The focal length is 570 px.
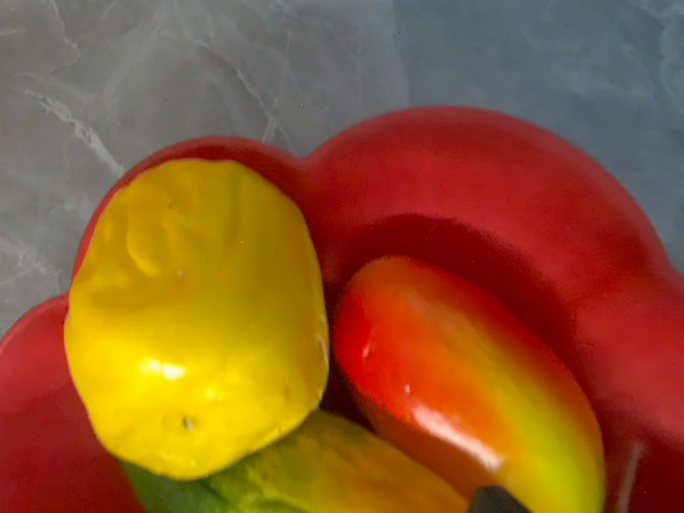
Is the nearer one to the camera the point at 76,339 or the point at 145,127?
the point at 76,339

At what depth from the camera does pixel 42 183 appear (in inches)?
9.18

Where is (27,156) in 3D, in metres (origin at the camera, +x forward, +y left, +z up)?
(0.234, 0.143, 0.042)

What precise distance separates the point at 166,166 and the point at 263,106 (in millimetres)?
73

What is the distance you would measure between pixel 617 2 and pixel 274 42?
0.110 metres

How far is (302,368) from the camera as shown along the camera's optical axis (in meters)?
0.144

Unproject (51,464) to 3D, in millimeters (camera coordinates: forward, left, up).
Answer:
(192, 103, -70)

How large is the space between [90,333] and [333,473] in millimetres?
70

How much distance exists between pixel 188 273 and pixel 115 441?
0.153 feet

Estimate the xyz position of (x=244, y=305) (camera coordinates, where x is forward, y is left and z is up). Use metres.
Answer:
(0.135, 0.023, -0.011)

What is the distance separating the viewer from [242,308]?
135 mm

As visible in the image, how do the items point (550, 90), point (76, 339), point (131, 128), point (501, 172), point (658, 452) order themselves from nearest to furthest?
point (76, 339) → point (501, 172) → point (658, 452) → point (550, 90) → point (131, 128)

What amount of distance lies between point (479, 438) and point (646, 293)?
5.0 centimetres

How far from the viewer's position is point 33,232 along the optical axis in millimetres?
234

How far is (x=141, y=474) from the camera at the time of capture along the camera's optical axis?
175mm

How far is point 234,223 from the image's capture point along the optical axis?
14.4cm

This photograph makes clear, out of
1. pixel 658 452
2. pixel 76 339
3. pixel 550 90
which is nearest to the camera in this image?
pixel 76 339

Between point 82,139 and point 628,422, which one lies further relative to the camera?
point 82,139

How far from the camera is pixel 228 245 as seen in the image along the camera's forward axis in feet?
0.460

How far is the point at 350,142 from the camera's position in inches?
6.47

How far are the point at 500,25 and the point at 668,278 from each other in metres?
0.095

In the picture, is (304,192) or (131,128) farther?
(131,128)

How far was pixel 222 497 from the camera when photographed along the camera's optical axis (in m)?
0.157
